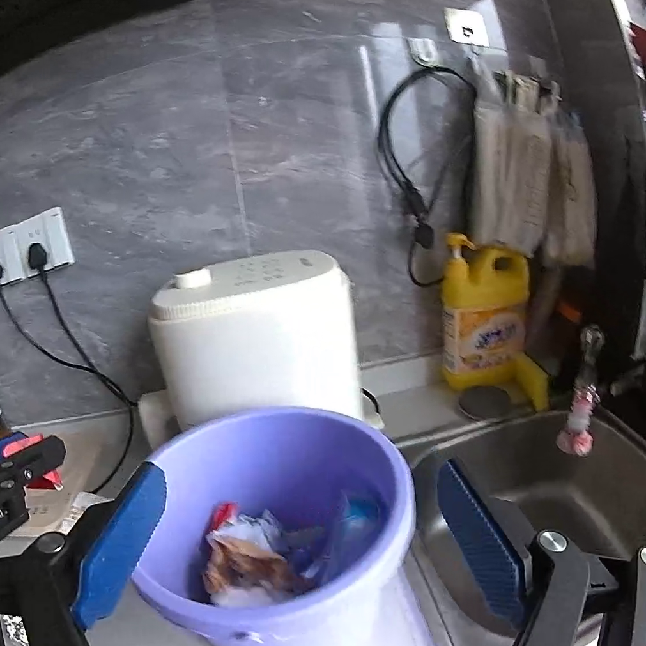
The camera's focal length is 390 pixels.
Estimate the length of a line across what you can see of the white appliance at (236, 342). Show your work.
Actual size ~ 18.5 cm
Endpoints: (156, 351), (354, 331)
Size in the image = sqrt((354 - 156)**2 + (351 - 331)**2) = 199 px
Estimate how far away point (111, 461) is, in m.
0.542
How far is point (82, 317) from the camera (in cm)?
52.7
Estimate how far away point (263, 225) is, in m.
0.516
